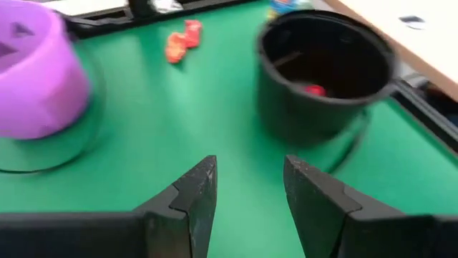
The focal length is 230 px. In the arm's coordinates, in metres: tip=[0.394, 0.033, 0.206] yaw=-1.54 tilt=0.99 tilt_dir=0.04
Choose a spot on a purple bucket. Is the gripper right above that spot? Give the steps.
Purple bucket: pixel (44, 79)
Where the gripper would land: (240, 246)
Gap right in the picture: about -0.239 m
Gap up in the picture: about 0.163 m
Picture right, in the arm's axes = (cos(yaw), sin(yaw)) = (cos(-1.54), sin(-1.54)) = (0.031, -1.000)
Picture up, in the arm's axes = (-sin(yaw), cos(yaw)) = (1.000, 0.031)
Move = gap right * picture right + gap up * picture up = -0.239 * (0.031, -1.000) + 0.163 * (1.000, 0.031) = (0.156, 0.244) m
Target = tip + move = (0.394, 0.033) + (0.156, 0.244) = (0.550, 0.277) m
Distance to move = sqrt(0.156^2 + 0.244^2) = 0.290 m
Lined up (within 0.02 m)? 0.290 >= 0.02, so no
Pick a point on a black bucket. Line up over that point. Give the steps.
Black bucket: pixel (320, 49)
Where the gripper would land: (240, 246)
Gap right in the picture: about 0.134 m
Gap up in the picture: about 0.272 m
Picture right, in the arm's axes = (cos(yaw), sin(yaw)) = (cos(-1.54), sin(-1.54)) = (0.031, -1.000)
Picture up, in the arm's axes = (-sin(yaw), cos(yaw)) = (1.000, 0.031)
Move = gap right * picture right + gap up * picture up = 0.134 * (0.031, -1.000) + 0.272 * (1.000, 0.031) = (0.276, -0.126) m
Target = tip + move = (0.394, 0.033) + (0.276, -0.126) = (0.670, -0.093) m
Distance to move = sqrt(0.276^2 + (-0.126)^2) = 0.303 m
Lined up to begin with (within 0.02 m)? 0.303 >= 0.02, so no
